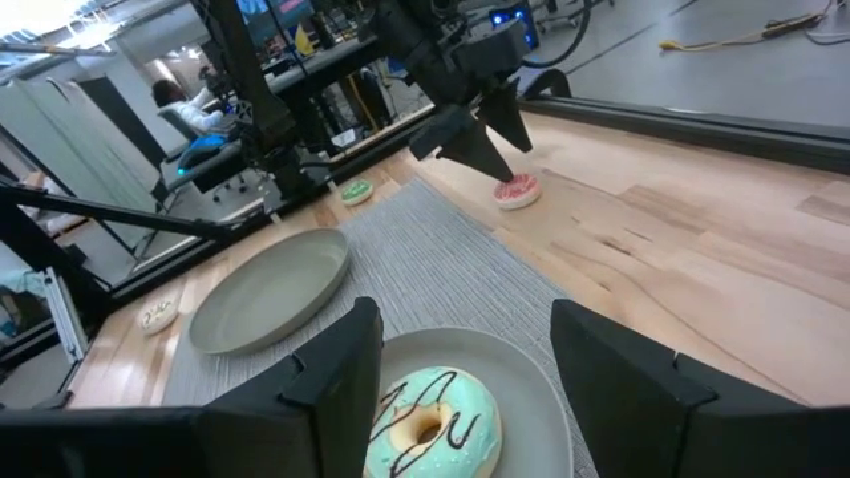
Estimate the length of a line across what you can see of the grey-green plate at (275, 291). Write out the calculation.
Actual span ≈ 18.7 cm
Edges: (196, 347), (346, 243)
Span in the image = √((346 - 196)² + (347 - 243)²) = 183 px
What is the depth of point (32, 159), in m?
3.495
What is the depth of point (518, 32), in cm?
38.0
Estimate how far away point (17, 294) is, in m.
2.868
